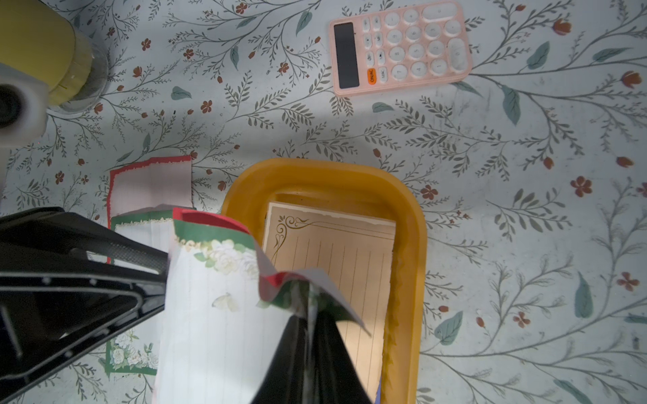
To bring the pink calculator within the gripper's grasp, should the gripper travel toward the camera image's left side? no
Would pushing the pink calculator toward the gripper mean moving it rightward in the camera's view? no
